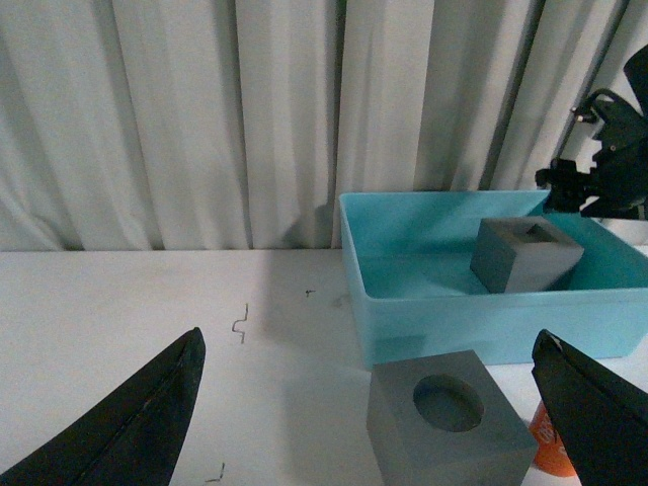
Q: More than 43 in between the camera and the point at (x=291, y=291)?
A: No.
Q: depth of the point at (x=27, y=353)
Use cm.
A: ~44.2 cm.
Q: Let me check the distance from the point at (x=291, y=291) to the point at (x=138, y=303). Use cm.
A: ~19.5 cm.
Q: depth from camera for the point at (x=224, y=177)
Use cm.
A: ~55.2 cm.
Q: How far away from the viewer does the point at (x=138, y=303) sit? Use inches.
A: ~20.2 in.
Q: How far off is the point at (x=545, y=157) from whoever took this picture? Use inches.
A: ~21.9 in.
